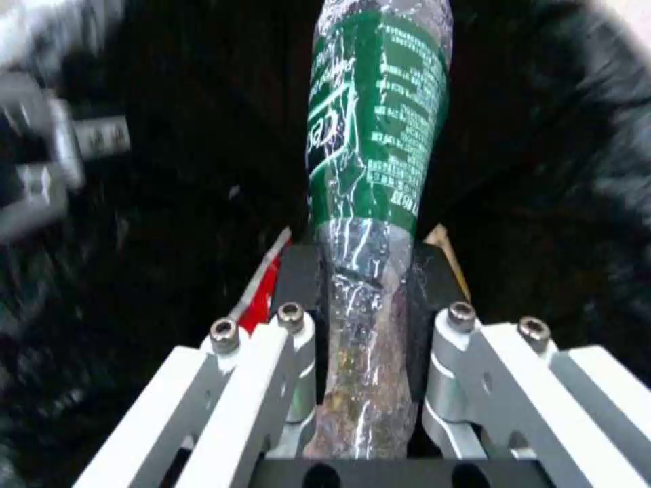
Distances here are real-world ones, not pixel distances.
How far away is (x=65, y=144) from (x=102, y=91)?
29 millimetres

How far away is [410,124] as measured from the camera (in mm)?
110

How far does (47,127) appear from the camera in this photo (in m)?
0.14

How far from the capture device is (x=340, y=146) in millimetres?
112

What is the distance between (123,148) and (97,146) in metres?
0.02

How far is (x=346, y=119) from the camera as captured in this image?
0.11 metres

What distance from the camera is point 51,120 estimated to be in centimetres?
13.6

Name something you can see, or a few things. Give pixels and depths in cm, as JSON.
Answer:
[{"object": "bottle", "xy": [373, 136], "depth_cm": 10.8}]

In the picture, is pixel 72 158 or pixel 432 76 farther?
pixel 72 158

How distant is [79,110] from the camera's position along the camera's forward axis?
151mm

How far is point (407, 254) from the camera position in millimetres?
109

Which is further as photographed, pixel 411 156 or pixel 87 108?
pixel 87 108

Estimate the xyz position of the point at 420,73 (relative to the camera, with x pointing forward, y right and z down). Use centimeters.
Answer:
(11.1, 3.2, -4.4)

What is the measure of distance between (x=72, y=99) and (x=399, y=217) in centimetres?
15.0

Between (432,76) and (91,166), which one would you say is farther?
(91,166)

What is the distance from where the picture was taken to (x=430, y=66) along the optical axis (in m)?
0.11

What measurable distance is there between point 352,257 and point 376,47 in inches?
2.07

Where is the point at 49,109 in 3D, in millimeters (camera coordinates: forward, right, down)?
(135, -115, -42)
